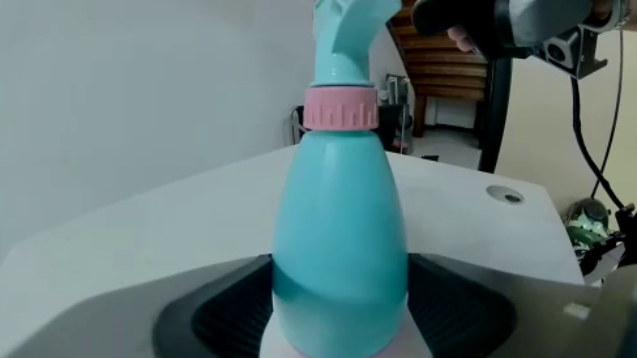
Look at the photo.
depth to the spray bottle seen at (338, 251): 6 cm
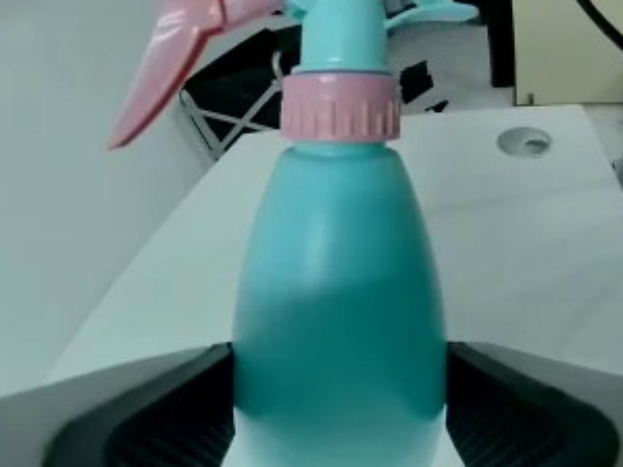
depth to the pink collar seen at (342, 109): 6 cm
